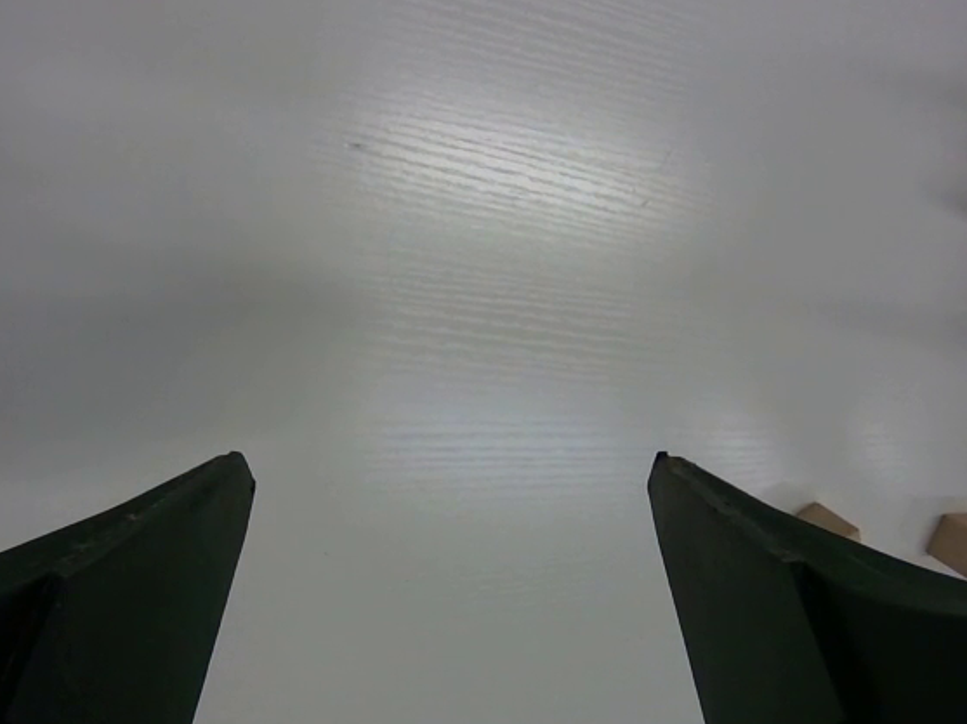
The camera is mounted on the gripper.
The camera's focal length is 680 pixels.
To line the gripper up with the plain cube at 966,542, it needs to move 310 millimeters right.
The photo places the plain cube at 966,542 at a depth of 417 millimeters.
